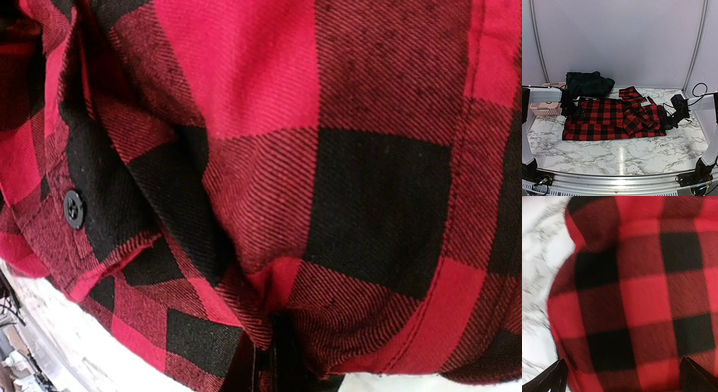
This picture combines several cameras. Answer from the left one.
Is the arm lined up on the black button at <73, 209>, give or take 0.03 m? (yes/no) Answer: No.
